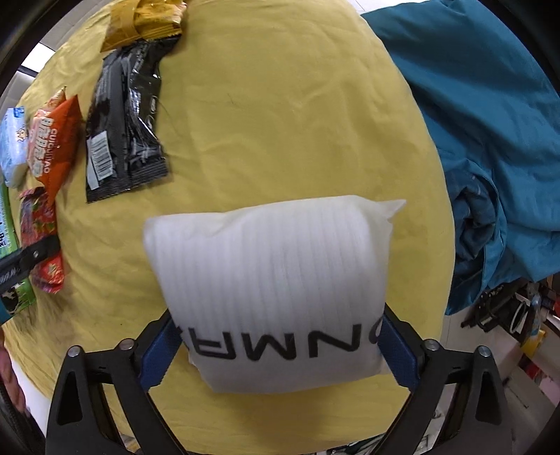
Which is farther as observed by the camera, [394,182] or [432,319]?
[432,319]

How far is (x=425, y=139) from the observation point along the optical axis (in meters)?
0.10

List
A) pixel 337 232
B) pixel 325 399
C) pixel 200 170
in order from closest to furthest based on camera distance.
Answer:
pixel 337 232, pixel 200 170, pixel 325 399

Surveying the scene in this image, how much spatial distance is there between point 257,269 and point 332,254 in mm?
27

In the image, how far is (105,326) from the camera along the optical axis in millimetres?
128

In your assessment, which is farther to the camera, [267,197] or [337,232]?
[267,197]

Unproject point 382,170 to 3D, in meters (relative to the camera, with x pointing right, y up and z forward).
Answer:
(0.051, 0.033, 0.093)

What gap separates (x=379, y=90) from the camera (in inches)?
3.33

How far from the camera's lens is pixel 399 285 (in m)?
0.11

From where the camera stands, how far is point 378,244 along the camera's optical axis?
7.8cm

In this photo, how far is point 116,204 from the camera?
0.10 m

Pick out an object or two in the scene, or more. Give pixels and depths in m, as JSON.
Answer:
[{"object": "white pouch", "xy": [273, 280], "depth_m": 0.075}]

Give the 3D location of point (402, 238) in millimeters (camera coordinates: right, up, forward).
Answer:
(67, 0, 102)

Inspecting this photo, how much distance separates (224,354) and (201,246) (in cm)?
4.9

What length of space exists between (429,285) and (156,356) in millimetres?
154

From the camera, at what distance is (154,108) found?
93 millimetres

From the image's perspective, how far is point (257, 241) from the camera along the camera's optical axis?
0.08 metres

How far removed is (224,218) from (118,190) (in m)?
0.08
